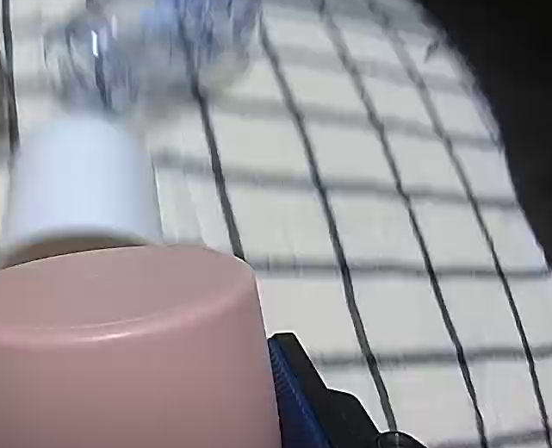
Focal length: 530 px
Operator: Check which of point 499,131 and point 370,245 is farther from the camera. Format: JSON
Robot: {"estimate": "point 499,131"}
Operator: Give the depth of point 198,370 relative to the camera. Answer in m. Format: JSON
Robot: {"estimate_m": 0.076}
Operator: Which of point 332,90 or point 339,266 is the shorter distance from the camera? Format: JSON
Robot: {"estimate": "point 339,266"}
